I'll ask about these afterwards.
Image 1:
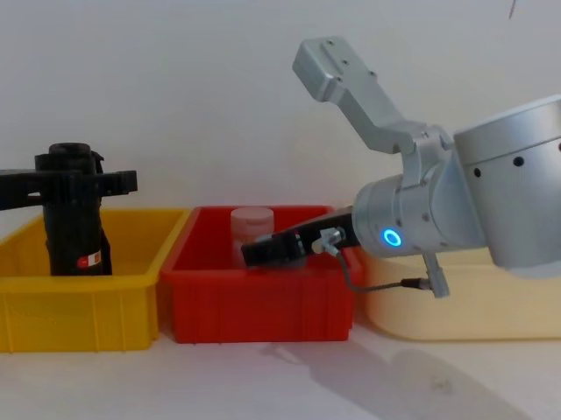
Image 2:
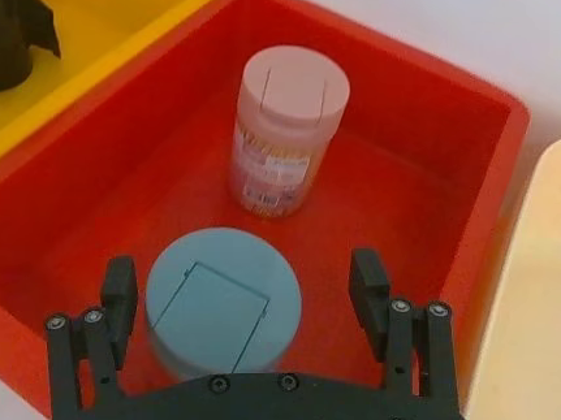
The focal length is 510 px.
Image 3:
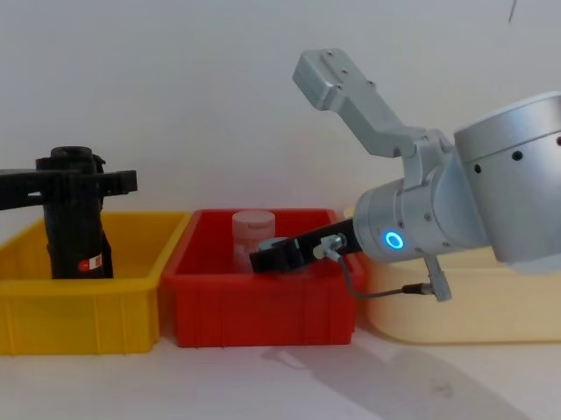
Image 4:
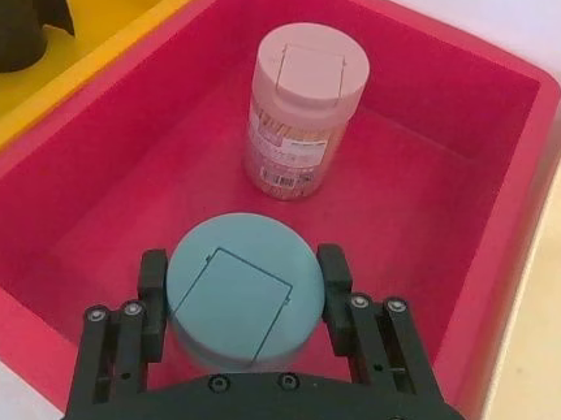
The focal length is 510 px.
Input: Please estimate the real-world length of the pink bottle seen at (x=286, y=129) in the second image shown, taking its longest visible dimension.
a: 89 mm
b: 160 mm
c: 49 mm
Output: a
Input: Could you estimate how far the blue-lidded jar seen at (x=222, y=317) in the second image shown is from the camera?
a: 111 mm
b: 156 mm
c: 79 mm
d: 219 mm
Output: b
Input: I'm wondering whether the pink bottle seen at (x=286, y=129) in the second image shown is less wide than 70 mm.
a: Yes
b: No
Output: a
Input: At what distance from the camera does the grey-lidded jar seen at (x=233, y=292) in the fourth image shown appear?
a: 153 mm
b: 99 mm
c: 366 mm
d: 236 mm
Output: a
